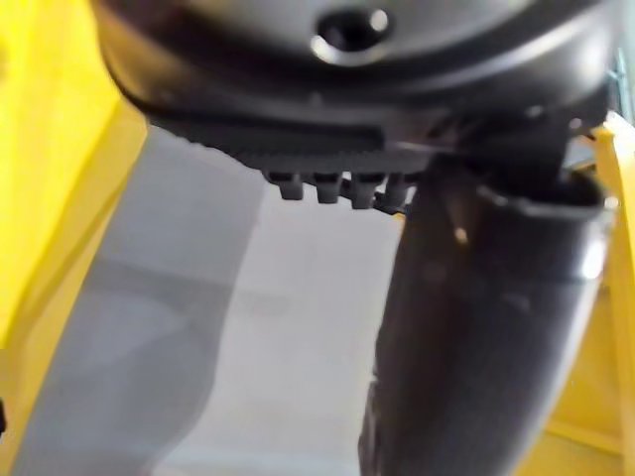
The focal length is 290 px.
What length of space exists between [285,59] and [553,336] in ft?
0.184

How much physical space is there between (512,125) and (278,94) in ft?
0.121

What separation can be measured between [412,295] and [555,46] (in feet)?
0.140

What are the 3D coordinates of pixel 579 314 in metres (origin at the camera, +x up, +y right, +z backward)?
(-0.009, 0.037, -0.044)

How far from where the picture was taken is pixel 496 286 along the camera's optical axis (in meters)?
0.045

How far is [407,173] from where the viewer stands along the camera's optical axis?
0.064 m

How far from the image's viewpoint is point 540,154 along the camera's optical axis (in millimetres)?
49

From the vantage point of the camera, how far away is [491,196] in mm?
45

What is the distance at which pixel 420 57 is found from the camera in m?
0.039

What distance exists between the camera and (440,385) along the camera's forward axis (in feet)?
0.177

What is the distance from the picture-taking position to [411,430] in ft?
0.198

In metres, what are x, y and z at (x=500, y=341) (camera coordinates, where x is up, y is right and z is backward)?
(-0.014, 0.027, -0.047)

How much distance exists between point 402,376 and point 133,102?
72 millimetres

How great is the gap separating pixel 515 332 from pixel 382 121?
0.039 metres

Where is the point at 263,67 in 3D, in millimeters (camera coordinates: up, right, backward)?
(25, -9, -40)

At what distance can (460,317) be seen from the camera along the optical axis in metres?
0.049

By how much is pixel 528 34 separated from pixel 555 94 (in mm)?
11

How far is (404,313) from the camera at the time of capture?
0.195ft
